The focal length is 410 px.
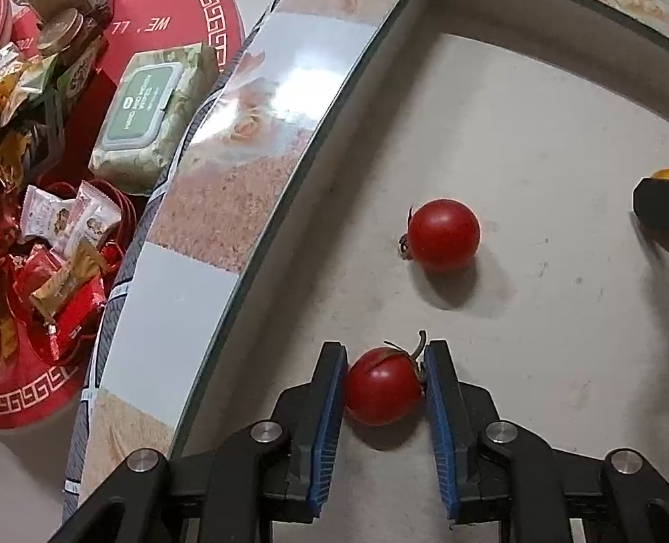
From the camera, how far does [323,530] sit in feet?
0.39

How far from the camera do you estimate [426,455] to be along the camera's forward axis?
119 mm

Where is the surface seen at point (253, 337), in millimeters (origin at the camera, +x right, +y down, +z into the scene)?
(-26, 21, 131)

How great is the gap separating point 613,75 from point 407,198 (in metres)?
0.12

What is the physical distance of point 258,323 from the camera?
13.0 centimetres

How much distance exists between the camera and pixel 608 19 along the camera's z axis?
0.408ft

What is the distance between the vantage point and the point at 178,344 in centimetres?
14.4

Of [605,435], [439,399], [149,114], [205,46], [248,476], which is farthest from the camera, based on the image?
[205,46]

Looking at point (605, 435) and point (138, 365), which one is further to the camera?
point (138, 365)

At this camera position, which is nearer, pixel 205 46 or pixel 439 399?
pixel 439 399

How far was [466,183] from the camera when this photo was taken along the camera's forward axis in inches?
5.53

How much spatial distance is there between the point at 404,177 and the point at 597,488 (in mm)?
117

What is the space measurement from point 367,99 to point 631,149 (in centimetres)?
11.6

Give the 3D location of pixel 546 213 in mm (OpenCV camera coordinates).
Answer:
(77, -21, 134)

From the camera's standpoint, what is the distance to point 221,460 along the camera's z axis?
0.07 m

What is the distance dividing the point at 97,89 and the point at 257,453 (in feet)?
1.44

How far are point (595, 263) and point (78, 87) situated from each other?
1.493 ft

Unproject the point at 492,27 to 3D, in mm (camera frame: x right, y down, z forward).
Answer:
(72, -115, 158)

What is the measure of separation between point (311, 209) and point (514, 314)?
76mm

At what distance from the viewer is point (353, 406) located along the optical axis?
0.11 metres

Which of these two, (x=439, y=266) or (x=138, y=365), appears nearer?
(x=439, y=266)

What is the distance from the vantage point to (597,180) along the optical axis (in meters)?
0.14

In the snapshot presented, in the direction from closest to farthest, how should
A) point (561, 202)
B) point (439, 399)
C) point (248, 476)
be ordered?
point (248, 476) < point (439, 399) < point (561, 202)
